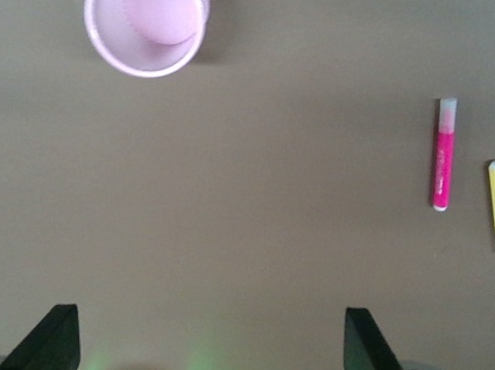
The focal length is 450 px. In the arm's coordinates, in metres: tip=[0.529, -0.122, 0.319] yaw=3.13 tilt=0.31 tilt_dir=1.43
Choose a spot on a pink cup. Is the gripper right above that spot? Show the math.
Pink cup: pixel (147, 2)
Where the gripper would land: (241, 100)
Error right in the image ≈ -0.086 m
Error up in the image ≈ 0.099 m
Image right, in the arm's axes = (cos(yaw), sin(yaw)) = (cos(3.13), sin(3.13)) = (-1.000, 0.012)
Image up, in the arm's axes = (-sin(yaw), cos(yaw)) = (-0.012, -1.000)
Move = error right * image right + error up * image up = -0.086 * (-1.000, 0.012) + 0.099 * (-0.012, -1.000) = (0.085, -0.100) m
New position = tip + move = (0.529, -0.122) + (0.085, -0.100) = (0.614, -0.222) m
Distance to move = sqrt(0.085^2 + (-0.100)^2) = 0.131 m
Lined up (within 0.02 m)? 0.131 >= 0.02, so no
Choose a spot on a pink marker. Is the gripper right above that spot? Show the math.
Pink marker: pixel (447, 113)
Where the gripper would land: (241, 100)
Error right in the image ≈ 0.212 m
Error up in the image ≈ -0.015 m
Image right, in the arm's axes = (cos(yaw), sin(yaw)) = (cos(3.13), sin(3.13)) = (-1.000, 0.012)
Image up, in the arm's axes = (-sin(yaw), cos(yaw)) = (-0.012, -1.000)
Move = error right * image right + error up * image up = 0.212 * (-1.000, 0.012) + (-0.015) * (-0.012, -1.000) = (-0.212, 0.018) m
New position = tip + move = (0.529, -0.122) + (-0.212, 0.018) = (0.317, -0.104) m
Distance to move = sqrt((-0.212)^2 + 0.018^2) = 0.213 m
Lined up (within 0.02 m)? 0.213 >= 0.02, so no
